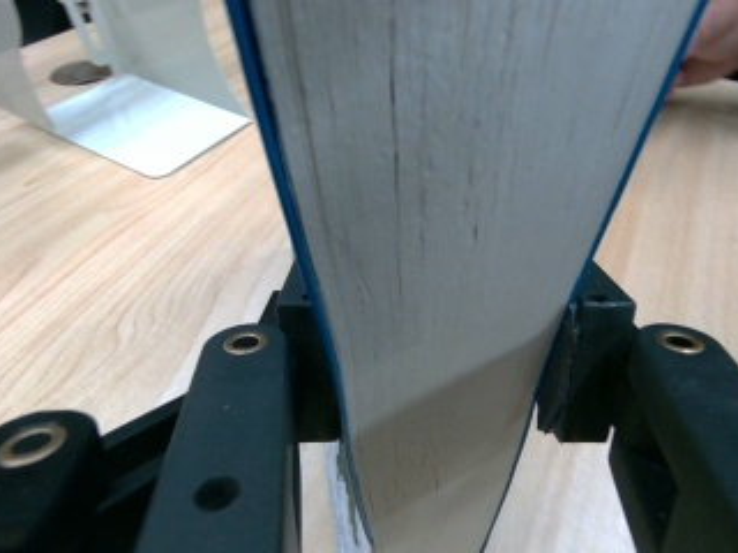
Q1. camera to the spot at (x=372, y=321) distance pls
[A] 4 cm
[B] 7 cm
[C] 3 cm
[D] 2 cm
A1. [B]

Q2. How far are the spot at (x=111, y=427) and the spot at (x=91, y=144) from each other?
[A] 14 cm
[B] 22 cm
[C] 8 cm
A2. [B]

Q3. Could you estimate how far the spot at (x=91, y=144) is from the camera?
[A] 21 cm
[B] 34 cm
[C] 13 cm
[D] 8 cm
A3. [B]

